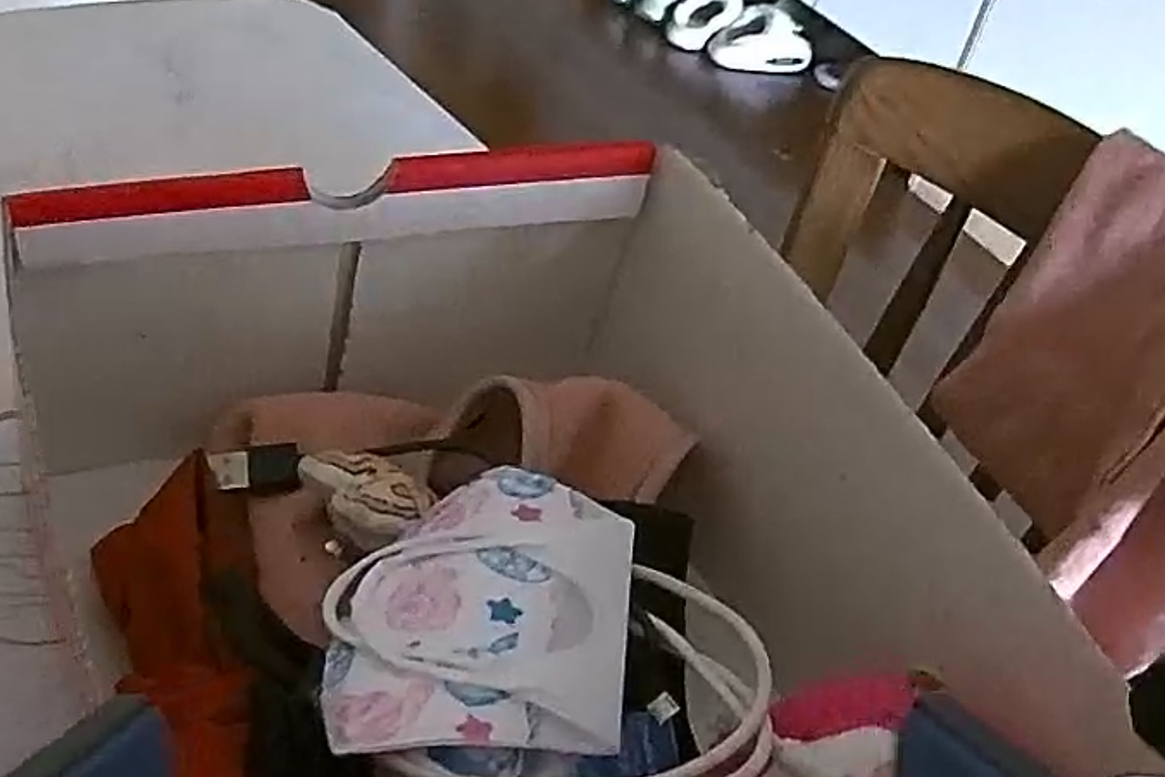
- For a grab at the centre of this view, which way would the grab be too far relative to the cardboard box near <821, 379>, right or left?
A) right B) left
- B
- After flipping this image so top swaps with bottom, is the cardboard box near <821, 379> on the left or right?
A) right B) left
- A
